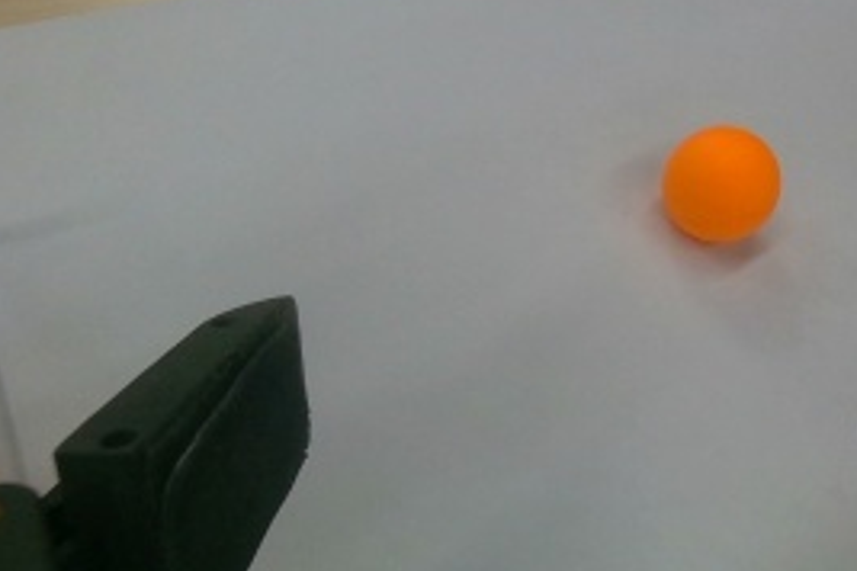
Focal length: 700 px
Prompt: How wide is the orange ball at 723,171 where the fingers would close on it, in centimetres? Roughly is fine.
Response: Close to 4 cm.

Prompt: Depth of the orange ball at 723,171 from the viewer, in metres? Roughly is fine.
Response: 0.22 m.

